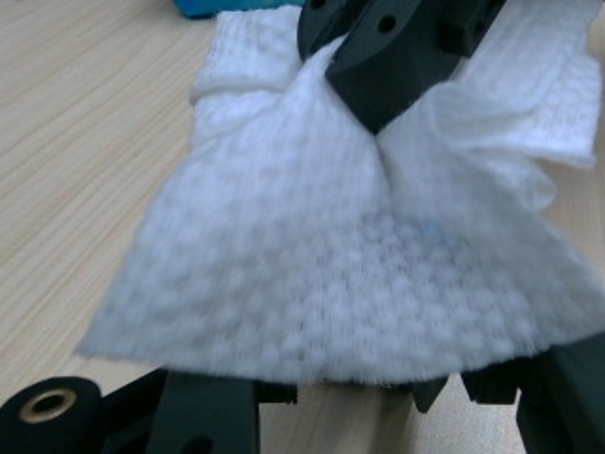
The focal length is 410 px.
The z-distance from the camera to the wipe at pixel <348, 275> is 0.06 metres.
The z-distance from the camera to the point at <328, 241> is 0.06 metres.
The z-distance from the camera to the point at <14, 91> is 0.24 metres.
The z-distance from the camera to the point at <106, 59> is 0.26 metres.
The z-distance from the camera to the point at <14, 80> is 0.25 metres.
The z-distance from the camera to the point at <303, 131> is 0.06 metres.
